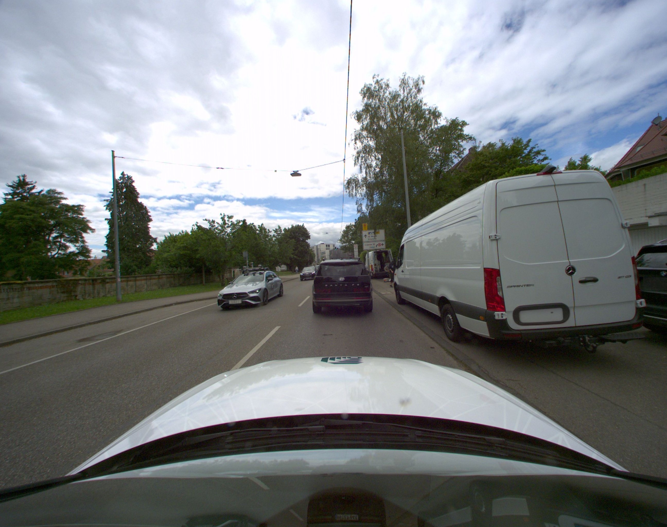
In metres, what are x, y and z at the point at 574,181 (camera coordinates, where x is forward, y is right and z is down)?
(3.36, 3.18, -1.08)

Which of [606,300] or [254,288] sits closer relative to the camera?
[606,300]

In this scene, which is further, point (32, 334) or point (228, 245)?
point (228, 245)

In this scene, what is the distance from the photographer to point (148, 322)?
8608 millimetres

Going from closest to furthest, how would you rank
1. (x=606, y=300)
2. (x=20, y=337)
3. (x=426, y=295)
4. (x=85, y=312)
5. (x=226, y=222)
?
1. (x=606, y=300)
2. (x=426, y=295)
3. (x=20, y=337)
4. (x=85, y=312)
5. (x=226, y=222)

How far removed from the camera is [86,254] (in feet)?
136

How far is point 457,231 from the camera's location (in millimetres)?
4253

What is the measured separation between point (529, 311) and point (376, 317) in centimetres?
413

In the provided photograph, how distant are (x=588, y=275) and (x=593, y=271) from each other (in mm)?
92

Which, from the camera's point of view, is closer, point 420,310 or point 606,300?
point 606,300

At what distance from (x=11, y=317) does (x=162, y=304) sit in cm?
469

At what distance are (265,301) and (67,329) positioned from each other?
6159mm

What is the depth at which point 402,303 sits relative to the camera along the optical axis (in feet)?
29.7

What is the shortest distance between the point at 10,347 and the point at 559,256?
11753mm

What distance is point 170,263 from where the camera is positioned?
26638mm

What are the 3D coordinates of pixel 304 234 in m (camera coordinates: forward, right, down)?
(59.22, -7.92, -6.46)

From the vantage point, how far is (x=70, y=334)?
736 centimetres

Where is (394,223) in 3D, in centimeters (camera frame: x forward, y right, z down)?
(1895, 426, -291)

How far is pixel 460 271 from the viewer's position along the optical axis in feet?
13.4

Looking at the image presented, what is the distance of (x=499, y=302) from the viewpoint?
3359mm

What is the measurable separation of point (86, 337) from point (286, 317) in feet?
17.9

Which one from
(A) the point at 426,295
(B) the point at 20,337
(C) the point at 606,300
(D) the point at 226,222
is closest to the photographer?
(C) the point at 606,300

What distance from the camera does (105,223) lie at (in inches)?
1685
